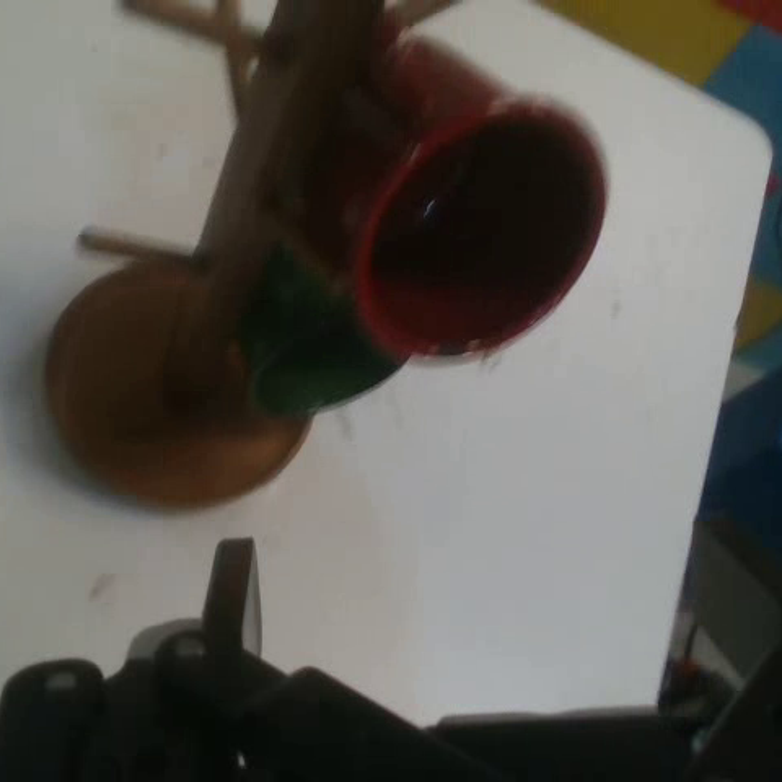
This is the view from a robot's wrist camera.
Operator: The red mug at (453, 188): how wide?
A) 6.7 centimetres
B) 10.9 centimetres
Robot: B) 10.9 centimetres
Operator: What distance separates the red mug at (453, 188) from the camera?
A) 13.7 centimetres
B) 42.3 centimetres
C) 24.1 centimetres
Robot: B) 42.3 centimetres
